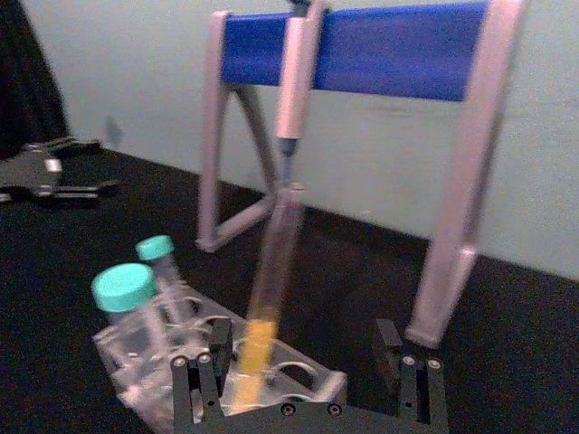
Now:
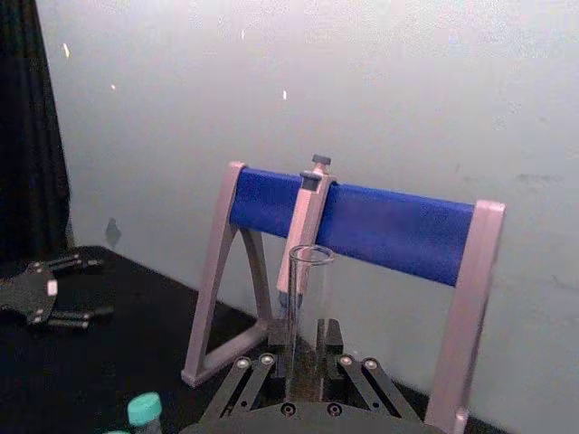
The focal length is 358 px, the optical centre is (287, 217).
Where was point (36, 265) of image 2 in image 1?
[31, 146]
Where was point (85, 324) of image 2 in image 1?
[94, 195]
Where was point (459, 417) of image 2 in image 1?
[464, 253]
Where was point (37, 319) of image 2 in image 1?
[44, 193]
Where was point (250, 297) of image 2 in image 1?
[255, 174]
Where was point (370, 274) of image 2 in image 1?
[375, 129]
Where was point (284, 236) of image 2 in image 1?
[278, 81]
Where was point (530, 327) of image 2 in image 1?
[543, 158]
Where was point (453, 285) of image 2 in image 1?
[461, 101]
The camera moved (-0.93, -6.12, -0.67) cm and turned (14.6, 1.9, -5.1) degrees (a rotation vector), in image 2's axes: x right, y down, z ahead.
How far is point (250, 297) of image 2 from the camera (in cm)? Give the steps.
In image 1: (255, 174)
Lens distortion: small
Without the rotation = (255, 174) rotated by (-14.6, -1.9, 5.1) degrees = (243, 262)
Shift in y = 262 − 297 = -35 px
Pixels from centre = 262 − 217 = 45 px
Depth = (focal length × move down − pixels from centre × move ahead) / shift = (358 × (-6.12) − 45 × (-0.67)) / (-35) = (-2190.96 − (-30.15)) / (-35) = -2160.81 / (-35) = 61.7 cm
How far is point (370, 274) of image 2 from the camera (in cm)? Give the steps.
In image 1: (375, 129)
Lens distortion: small
Without the rotation = (375, 129) rotated by (-14.6, -1.9, 5.1) degrees = (364, 229)
Shift in y = 229 − 274 = -45 px
Pixels from centre = 229 − 217 = 12 px
Depth = (focal length × move down − pixels from centre × move ahead) / shift = (358 × (-6.12) − 12 × (-0.67)) / (-45) = (-2190.96 − (-8.04)) / (-45) = -2182.92 / (-45) = 48.5 cm
